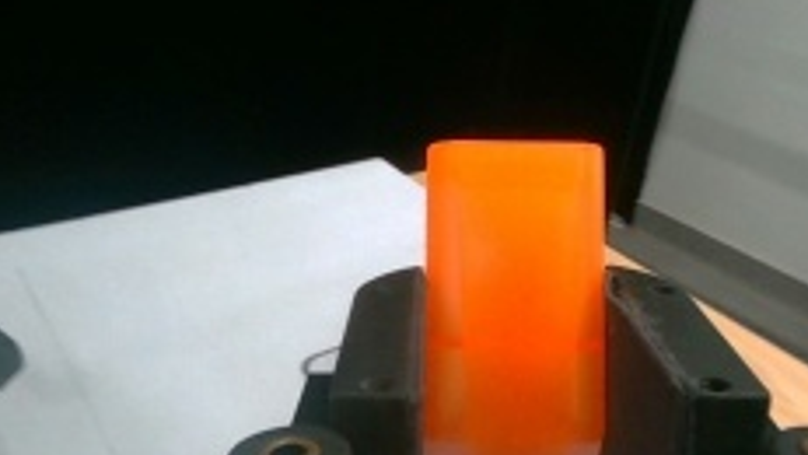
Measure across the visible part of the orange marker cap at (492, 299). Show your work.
Real size ≈ 2.2 cm
Edge pixels: (428, 299), (599, 299)
Size in pixels = 599 - 428 = 171 px
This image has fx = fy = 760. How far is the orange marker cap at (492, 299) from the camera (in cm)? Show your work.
Depth = focal length * real size / size in pixels = 760 * 2.2 / 171 = 9.8 cm
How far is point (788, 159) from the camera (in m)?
1.644
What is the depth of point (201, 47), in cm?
96.9
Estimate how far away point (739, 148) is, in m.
1.726
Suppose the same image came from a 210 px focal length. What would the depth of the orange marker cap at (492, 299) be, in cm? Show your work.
Depth = focal length * real size / size in pixels = 210 * 2.2 / 171 = 2.7 cm
